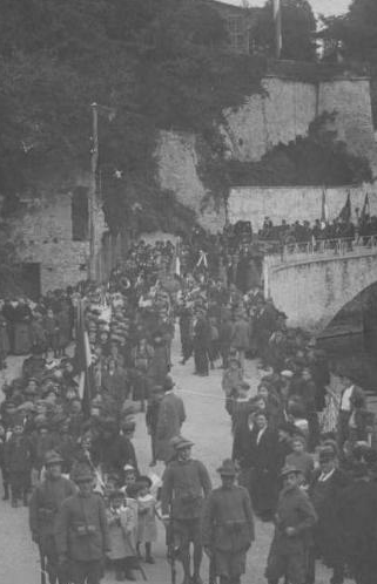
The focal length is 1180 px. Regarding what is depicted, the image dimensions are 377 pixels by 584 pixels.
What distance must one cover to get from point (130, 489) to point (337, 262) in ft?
102

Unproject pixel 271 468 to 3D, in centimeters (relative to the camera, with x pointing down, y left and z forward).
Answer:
(195, -92, 1299)

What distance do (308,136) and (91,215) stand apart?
29.1 meters

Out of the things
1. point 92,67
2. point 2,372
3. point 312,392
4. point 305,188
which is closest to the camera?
point 312,392

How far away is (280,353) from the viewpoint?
20.6 meters

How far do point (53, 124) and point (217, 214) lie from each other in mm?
16272

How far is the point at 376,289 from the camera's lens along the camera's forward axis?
1790 inches

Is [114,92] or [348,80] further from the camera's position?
[348,80]

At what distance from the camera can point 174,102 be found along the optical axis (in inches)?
1747

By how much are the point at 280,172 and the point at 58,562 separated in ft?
141

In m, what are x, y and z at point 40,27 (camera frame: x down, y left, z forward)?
(-7.69, 4.30, 34.53)

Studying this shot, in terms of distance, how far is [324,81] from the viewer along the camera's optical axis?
195ft

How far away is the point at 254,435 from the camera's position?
1320cm

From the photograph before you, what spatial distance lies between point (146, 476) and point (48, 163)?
74.1 ft

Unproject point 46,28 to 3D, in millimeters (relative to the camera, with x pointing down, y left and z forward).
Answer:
(-7694, 4147, 34681)

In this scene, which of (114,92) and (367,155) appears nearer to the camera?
(114,92)

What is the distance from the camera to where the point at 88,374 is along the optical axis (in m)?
15.3

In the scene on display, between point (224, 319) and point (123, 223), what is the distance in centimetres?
1756

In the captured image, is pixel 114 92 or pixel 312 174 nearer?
pixel 114 92

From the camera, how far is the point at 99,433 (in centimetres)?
1302

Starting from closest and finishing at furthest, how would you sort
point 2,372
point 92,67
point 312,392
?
point 312,392 < point 2,372 < point 92,67

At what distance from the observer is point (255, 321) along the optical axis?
78.2 feet

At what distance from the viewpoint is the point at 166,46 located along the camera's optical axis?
43.1m
